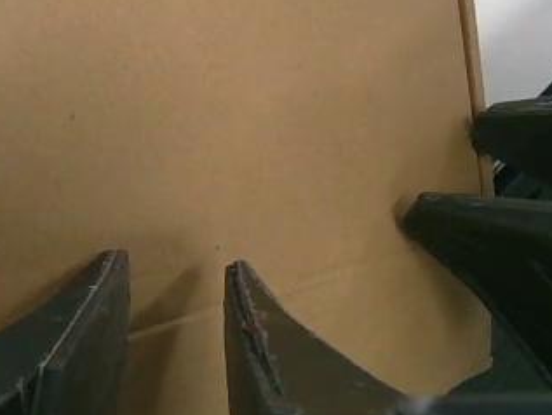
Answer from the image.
From where this photo was taken, how far away is the surface at [218, 335]?
Options: 7.9cm | 16.6cm
Answer:
16.6cm
From the camera's point of view, is the surface at [215, 42] or the surface at [342, 7] farther away?
Options: the surface at [342, 7] | the surface at [215, 42]
Answer:
the surface at [342, 7]
How far from the surface at [13, 138] is the surface at [215, 42]?
Options: 5.6cm | 2.5cm
Answer:
5.6cm
From the camera's viewpoint, is the surface at [26, 267] closer in than the surface at [204, 290]?
Options: Yes | No
Answer:
Yes
Is the surface at [13, 138] further away from the camera than the surface at [549, 89]?
Options: Yes | No
Answer:
No
How much distance lies between the surface at [342, 7] and the surface at [204, 290], point to point?
Options: 15.5cm | 4.9cm | 2.8cm | 8.7cm
Answer:
8.7cm
Calculate the distance from the surface at [26, 267] to the surface at [549, 89].
Options: 13.8cm | 3.2cm | 6.6cm | 28.8cm
Answer:
28.8cm
